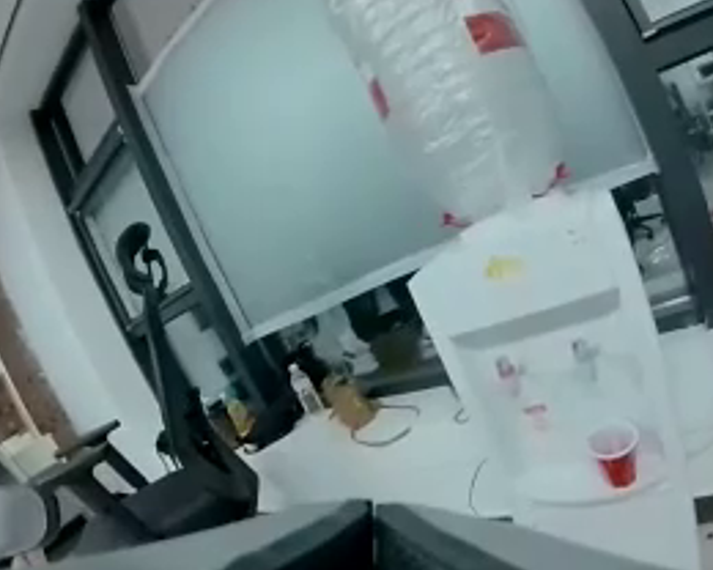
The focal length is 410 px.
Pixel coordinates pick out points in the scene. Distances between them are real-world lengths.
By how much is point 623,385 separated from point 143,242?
1.207 meters

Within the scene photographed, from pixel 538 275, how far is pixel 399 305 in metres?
1.277

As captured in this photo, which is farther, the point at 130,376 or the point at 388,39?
the point at 130,376

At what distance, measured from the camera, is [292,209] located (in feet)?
4.932

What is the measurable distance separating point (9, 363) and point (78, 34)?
91.87 inches

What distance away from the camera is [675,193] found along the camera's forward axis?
818 millimetres

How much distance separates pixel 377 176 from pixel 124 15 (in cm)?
160.2

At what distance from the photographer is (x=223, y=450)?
1123 mm

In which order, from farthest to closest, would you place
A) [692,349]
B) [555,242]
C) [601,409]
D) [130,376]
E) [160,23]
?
[130,376] → [160,23] → [692,349] → [601,409] → [555,242]

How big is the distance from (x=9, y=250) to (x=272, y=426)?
7.537 ft

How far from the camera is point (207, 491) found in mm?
976

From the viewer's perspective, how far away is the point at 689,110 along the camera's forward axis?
0.840 meters

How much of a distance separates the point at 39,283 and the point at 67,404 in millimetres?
1012

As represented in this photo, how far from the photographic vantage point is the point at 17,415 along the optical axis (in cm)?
252.4

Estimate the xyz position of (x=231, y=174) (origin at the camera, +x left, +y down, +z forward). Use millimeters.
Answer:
(496, -444, 1595)

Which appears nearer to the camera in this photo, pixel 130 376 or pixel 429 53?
pixel 429 53

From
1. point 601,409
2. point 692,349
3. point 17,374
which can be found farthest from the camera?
point 17,374

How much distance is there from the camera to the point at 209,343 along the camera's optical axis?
2.196m

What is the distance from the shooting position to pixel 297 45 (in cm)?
127.7

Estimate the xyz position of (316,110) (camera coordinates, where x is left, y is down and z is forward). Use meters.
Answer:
(0.132, -0.579, 1.324)

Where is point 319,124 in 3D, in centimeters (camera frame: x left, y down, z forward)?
(12.3, -53.4, 133.5)

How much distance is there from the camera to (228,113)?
150.9cm

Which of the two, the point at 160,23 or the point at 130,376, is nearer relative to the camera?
the point at 160,23
